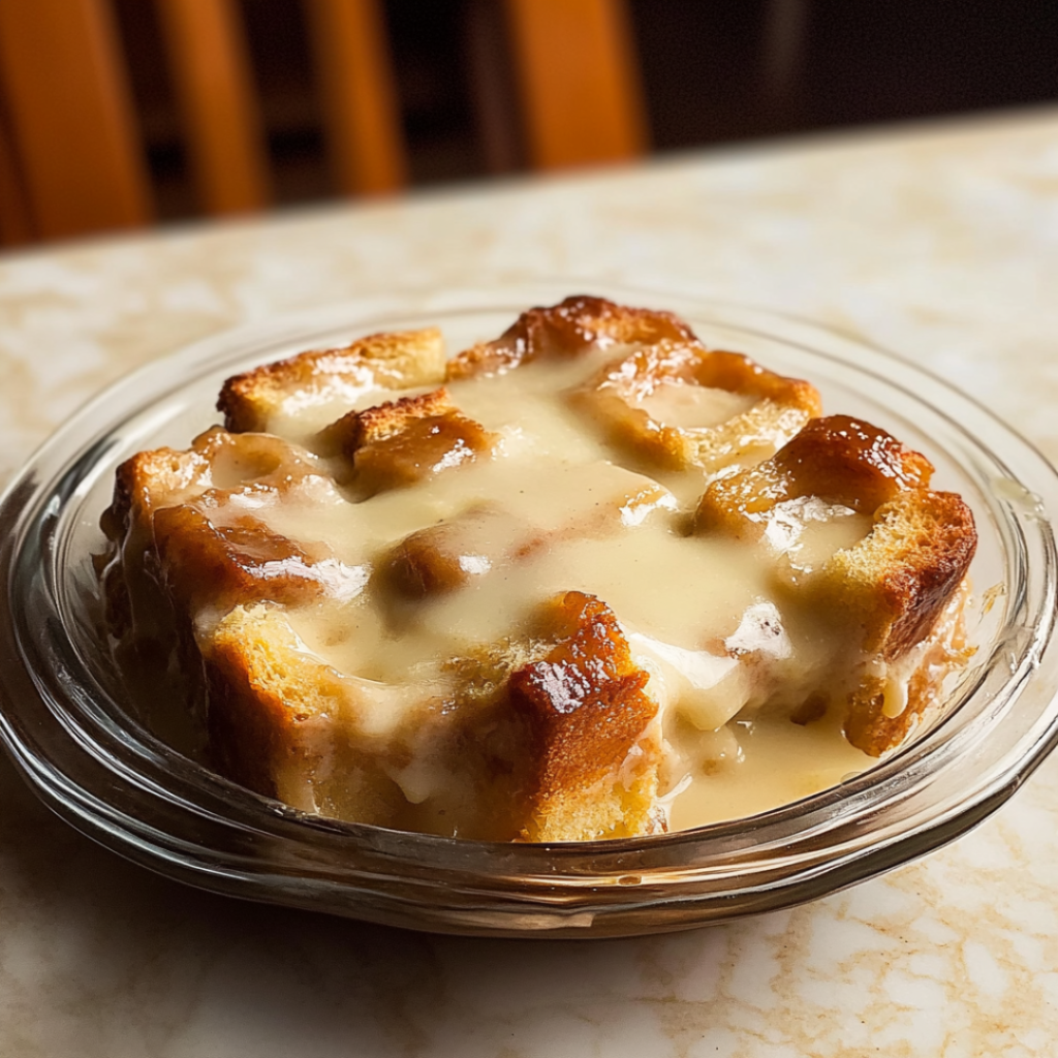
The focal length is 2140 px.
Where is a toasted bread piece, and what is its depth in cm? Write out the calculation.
Position in the image: (481, 751)
Edge pixels: (209, 713), (659, 751)
Size in pixels = √((659 - 209)² + (751 - 713)²) = 452 px
Actual size ≈ 8.0 cm
Distance from the camera = focal length × actual size / size in pixels = 2140 × 8.0 / 452 = 37.9 cm
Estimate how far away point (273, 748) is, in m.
0.38
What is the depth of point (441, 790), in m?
0.38
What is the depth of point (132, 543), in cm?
42.3
